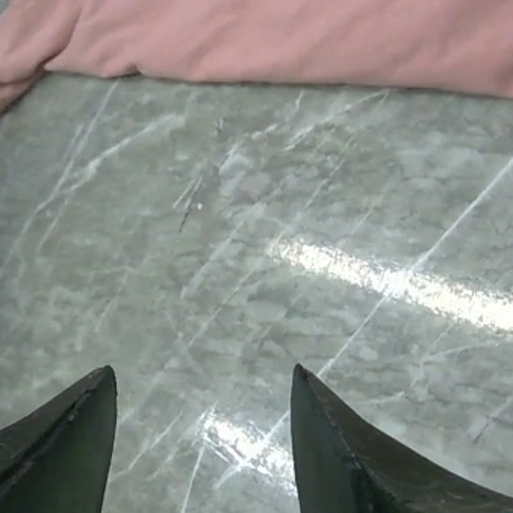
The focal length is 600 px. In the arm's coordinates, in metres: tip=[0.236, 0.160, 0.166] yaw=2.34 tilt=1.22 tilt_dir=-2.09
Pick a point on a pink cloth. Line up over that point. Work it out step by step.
Pink cloth: at (510, 23)
Where the gripper would land: (425, 418)
Offset right in the image ≈ 0.057 m
Offset up in the image ≈ 0.187 m
Image right, in the arm's axes = (cos(yaw), sin(yaw)) = (cos(2.34), sin(2.34)) = (-0.696, 0.718)
Image up, in the arm's axes = (-sin(yaw), cos(yaw)) = (-0.718, -0.696)
Move = offset right × image right + offset up × image up = 0.057 × (-0.696, 0.718) + 0.187 × (-0.718, -0.696) = (-0.174, -0.089) m
New position = tip + move = (0.236, 0.160) + (-0.174, -0.089) = (0.062, 0.071) m
Distance to move = √((-0.174)² + (-0.089)²) = 0.195 m
Lined up to begin with (within 0.02 m)? 0.195 ≥ 0.02, so no
